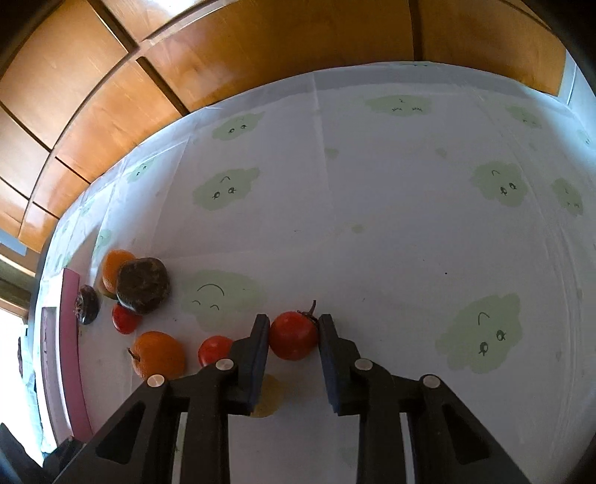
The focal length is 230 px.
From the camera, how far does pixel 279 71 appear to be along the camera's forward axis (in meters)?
0.24

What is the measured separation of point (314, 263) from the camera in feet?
0.45

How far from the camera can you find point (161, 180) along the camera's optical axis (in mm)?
229

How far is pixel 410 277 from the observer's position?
118mm

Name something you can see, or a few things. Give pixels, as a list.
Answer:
- stem (310,311)

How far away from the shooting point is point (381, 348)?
110 mm

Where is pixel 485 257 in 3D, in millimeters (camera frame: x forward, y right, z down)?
(106, 120, -2)

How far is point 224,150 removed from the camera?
0.685 ft

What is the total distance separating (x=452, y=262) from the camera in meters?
0.11

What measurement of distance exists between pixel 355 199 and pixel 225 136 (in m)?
0.17

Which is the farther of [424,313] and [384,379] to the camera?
[424,313]

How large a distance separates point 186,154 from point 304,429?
290 millimetres

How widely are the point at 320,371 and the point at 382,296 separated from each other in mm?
53

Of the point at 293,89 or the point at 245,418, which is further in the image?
the point at 293,89

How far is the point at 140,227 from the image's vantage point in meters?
0.21

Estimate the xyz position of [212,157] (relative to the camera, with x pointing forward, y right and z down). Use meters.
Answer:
(0.211, -0.084, -0.106)

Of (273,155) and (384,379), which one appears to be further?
(273,155)

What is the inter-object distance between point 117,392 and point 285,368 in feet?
0.58
